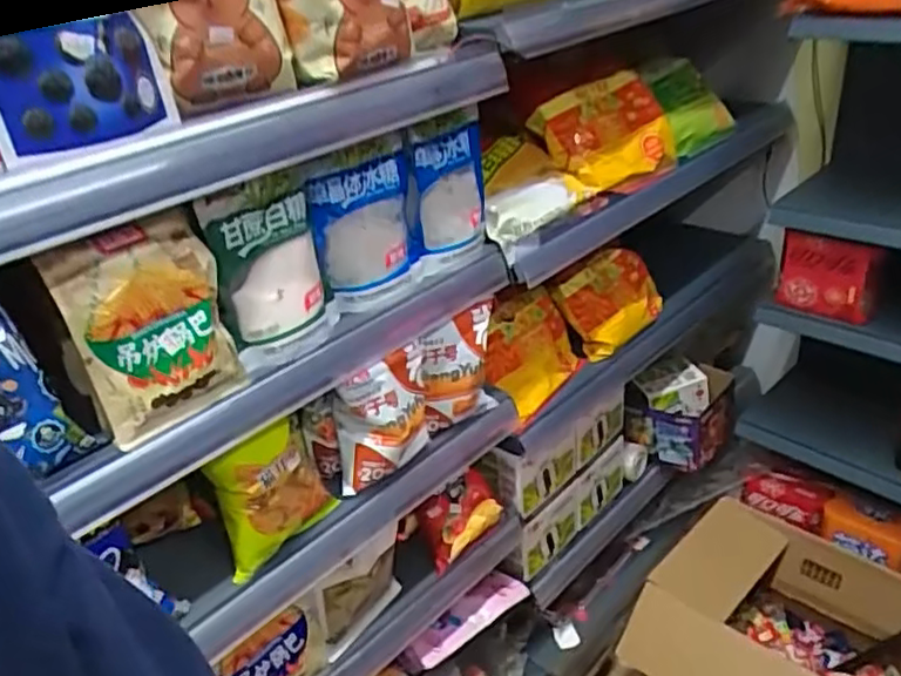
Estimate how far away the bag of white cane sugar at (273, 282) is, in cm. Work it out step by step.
Opposite edges: (235, 190), (282, 364)
Physical span ≈ 18.3 cm
Apparent span = √((282 - 235)² + (364 - 190)²) = 180 px
Focal length ≈ 740 px
Depth = focal length · physical span / apparent span = 740 · 18.3 / 180 = 75.2 cm
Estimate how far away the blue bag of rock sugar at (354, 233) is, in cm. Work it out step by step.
Opposite edges: (352, 145), (376, 306)
Physical span ≈ 18.2 cm
Apparent span = √((376 - 352)² + (306 - 145)²) = 163 px
Depth = focal length · physical span / apparent span = 740 · 18.2 / 163 = 82.6 cm
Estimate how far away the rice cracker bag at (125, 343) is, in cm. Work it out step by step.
Opposite edges: (109, 230), (192, 414)
Physical span ≈ 18.3 cm
Apparent span = √((192 - 109)² + (414 - 230)²) = 202 px
Depth = focal length · physical span / apparent span = 740 · 18.3 / 202 = 67.0 cm
